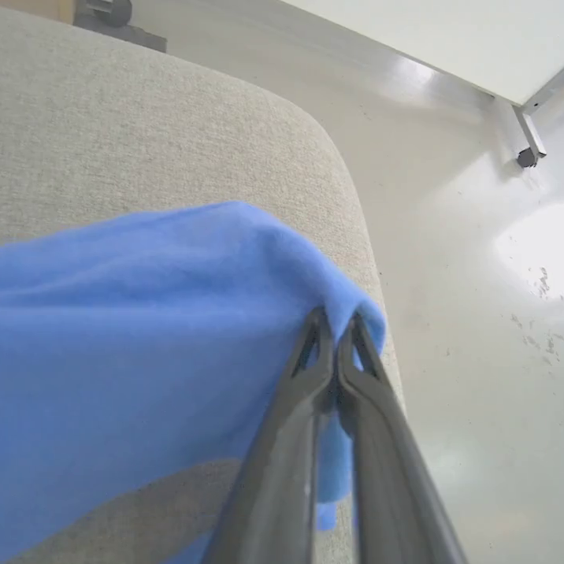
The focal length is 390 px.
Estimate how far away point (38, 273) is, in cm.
12.9
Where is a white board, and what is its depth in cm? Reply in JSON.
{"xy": [503, 44], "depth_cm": 94.3}
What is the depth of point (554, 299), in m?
0.954
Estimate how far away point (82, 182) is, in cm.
18.2
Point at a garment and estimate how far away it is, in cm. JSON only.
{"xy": [101, 367], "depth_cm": 11.8}
